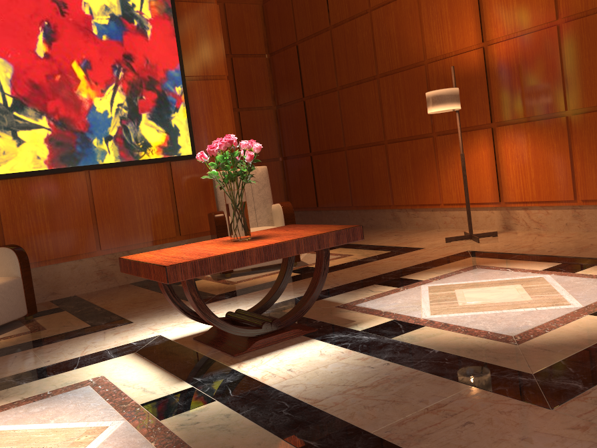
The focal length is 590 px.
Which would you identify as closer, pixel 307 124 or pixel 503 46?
pixel 503 46

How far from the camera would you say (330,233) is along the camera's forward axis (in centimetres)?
319

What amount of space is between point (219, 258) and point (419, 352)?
1.02 m

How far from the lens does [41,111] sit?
204 inches

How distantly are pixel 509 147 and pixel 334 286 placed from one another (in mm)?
2582

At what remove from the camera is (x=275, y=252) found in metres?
3.00

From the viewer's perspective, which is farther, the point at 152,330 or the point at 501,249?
the point at 501,249

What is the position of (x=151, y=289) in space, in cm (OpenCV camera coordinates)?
(-130, 58, 525)

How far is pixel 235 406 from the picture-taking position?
235 centimetres

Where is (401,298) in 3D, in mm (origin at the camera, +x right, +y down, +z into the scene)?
(648, 469, 3735)

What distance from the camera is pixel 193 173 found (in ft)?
19.8

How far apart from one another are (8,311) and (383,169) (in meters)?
4.56

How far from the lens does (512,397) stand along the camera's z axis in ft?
6.91

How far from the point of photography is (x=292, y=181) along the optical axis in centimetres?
907

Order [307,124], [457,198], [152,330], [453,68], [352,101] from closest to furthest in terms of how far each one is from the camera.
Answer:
1. [152,330]
2. [453,68]
3. [457,198]
4. [352,101]
5. [307,124]

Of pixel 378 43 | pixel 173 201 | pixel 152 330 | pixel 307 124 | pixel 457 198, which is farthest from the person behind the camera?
pixel 307 124

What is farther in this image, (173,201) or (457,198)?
(457,198)

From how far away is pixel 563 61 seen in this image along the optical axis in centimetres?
518

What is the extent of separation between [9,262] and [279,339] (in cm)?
252

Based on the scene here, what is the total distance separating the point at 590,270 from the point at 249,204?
3.07 metres

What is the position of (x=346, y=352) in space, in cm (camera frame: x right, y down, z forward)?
(23, 61, 282)

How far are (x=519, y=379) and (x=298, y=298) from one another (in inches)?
81.1

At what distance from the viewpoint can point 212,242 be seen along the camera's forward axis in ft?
11.2
